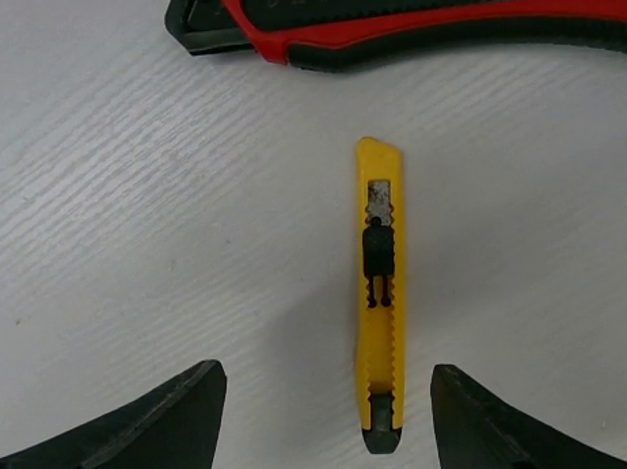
[request] Suppose the arm on whichever side of the frame is closer handles the large knife at [460, 12]. Is that the right-side arm?
A. no
B. yes
[reply] B.
[request] Which half of the photo would you search to find the large knife at [460, 12], left or right?
A. left
B. right
[reply] B.
